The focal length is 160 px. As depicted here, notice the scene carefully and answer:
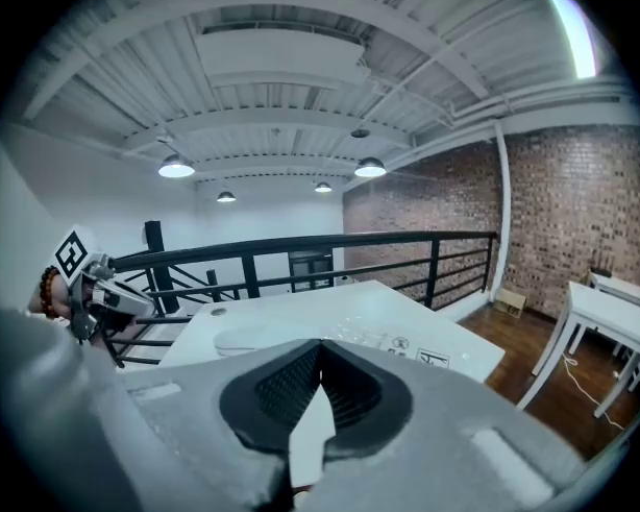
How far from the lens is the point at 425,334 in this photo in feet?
1.12

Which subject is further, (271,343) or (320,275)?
(320,275)

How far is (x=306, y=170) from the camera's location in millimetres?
5231

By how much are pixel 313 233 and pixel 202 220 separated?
4.16 metres

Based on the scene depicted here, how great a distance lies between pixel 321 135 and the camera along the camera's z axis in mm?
2928

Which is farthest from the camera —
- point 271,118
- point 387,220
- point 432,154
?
point 387,220

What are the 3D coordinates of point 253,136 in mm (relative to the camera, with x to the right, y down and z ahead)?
(-1374, -2492, 2698)

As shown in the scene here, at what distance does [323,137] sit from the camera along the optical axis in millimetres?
3016

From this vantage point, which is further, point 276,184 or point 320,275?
point 276,184

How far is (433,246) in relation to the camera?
3.788ft

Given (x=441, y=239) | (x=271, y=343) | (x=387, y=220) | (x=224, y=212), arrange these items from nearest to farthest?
(x=271, y=343), (x=441, y=239), (x=387, y=220), (x=224, y=212)

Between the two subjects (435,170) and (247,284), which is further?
(435,170)

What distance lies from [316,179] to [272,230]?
2.58 meters

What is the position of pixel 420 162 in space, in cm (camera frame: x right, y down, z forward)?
(207.4, -196.8, 267.2)

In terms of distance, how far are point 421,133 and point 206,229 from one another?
682.8 centimetres

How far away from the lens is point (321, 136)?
2.98 metres

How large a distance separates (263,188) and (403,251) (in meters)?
5.00

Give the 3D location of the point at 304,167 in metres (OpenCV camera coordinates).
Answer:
(-0.422, -2.452, 4.038)

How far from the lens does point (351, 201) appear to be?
582.7cm

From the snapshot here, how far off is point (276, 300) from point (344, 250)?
647.6 centimetres

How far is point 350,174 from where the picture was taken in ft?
18.35

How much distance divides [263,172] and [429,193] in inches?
195.52

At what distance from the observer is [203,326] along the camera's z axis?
1.324 ft
